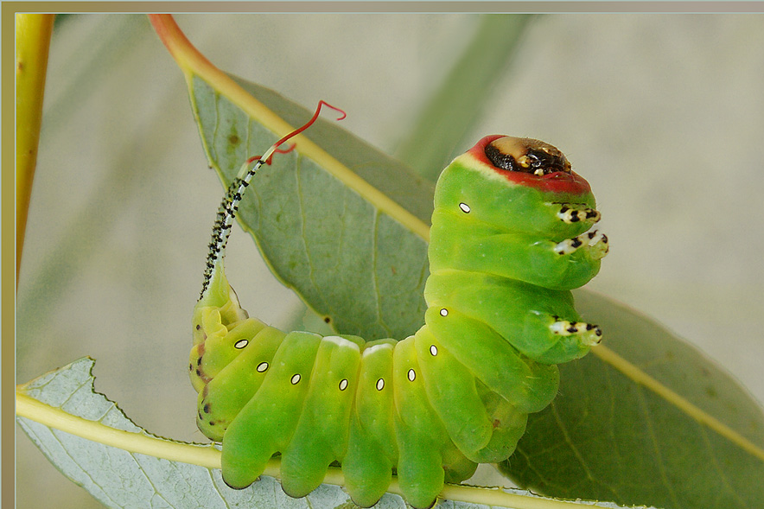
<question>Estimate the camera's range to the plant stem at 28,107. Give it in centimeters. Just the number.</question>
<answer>8.1</answer>
